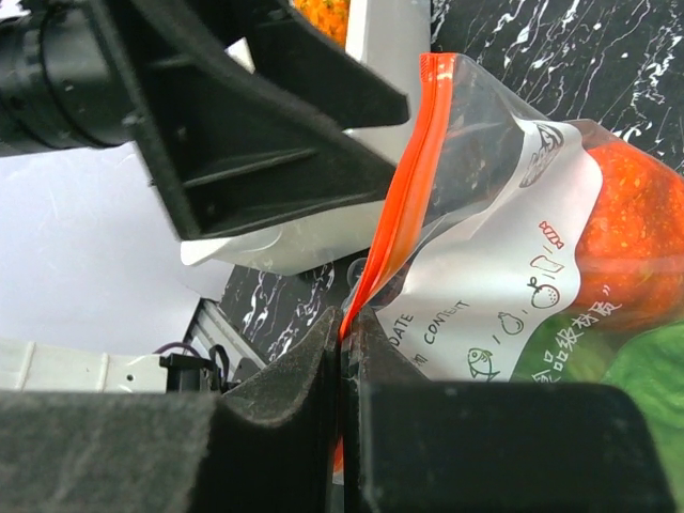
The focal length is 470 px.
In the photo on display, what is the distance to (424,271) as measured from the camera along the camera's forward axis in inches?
5.58

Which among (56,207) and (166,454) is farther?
(56,207)

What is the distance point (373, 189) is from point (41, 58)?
0.138 meters

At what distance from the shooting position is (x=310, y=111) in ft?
0.539

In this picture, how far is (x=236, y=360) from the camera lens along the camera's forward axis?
0.695 metres

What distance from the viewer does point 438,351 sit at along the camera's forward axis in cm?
15.1

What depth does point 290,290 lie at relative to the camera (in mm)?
642

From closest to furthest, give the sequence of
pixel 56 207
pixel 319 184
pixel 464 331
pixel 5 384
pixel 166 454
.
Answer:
pixel 166 454 < pixel 464 331 < pixel 319 184 < pixel 5 384 < pixel 56 207

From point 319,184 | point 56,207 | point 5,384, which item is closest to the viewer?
point 319,184

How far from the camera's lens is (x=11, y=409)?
1.36 inches

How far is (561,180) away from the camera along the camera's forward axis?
0.148 meters

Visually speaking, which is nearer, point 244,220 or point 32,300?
point 244,220

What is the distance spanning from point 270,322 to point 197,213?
49.7 centimetres

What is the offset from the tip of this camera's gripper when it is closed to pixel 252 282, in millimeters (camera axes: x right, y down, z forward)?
(-139, 22, 585)

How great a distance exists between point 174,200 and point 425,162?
90 mm

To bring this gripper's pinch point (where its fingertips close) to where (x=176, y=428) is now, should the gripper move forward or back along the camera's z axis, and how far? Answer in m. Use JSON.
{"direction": "back", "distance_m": 0.114}

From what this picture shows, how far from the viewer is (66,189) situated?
27.23 inches

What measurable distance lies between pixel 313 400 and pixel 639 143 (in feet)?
1.164

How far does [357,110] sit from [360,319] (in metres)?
0.146

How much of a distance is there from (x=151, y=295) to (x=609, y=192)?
770mm

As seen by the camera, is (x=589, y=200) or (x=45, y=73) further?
(x=45, y=73)

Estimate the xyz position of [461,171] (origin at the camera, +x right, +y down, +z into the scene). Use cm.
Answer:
(3.7, -2.6, 14.0)

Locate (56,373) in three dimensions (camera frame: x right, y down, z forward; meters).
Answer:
(-0.267, 0.110, 0.446)

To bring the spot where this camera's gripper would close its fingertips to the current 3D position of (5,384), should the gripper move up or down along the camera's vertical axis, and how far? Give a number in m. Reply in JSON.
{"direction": "down", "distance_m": 0.093}

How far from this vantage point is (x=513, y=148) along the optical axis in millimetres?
143

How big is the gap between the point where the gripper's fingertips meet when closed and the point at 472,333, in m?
0.043

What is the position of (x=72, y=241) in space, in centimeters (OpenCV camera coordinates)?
(-40.2, -2.3, 71.4)
